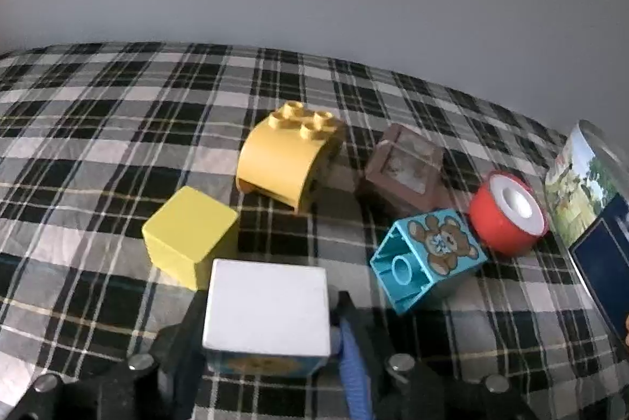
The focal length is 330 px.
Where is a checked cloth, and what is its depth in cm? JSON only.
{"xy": [1, 266], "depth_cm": 12.1}
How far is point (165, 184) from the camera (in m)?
0.17
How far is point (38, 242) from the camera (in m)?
0.13
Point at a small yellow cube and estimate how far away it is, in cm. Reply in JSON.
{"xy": [193, 229], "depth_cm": 12.3}
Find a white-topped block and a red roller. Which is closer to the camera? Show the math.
White-topped block: pixel (267, 312), depth ≈ 9.8 cm
Red roller: pixel (509, 220), depth ≈ 15.6 cm
Depths: 9.8 < 15.6
Closer: white-topped block
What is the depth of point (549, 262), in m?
0.17
